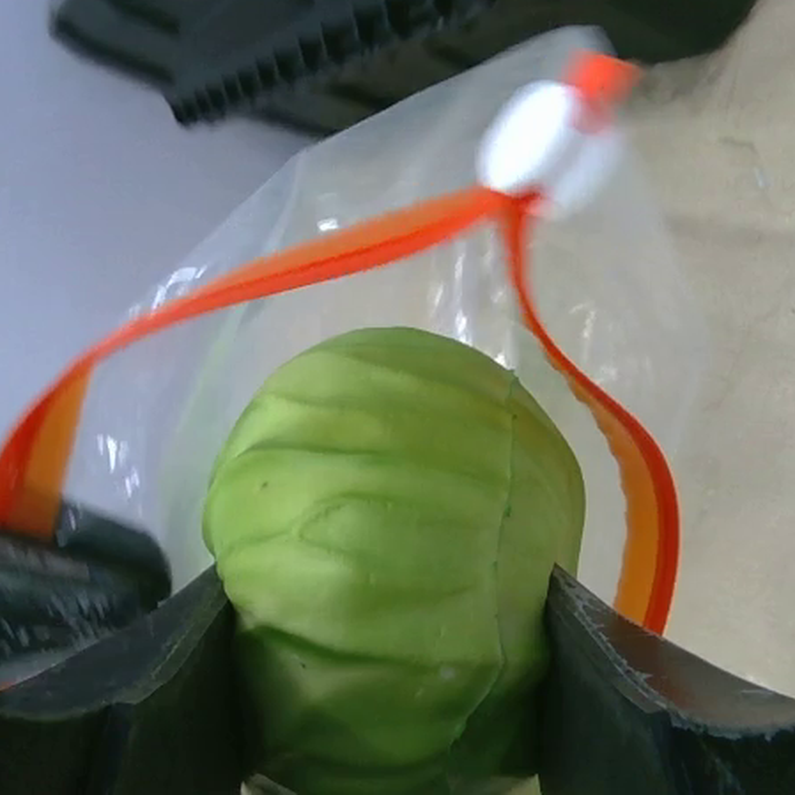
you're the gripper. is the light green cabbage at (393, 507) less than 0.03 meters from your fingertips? no
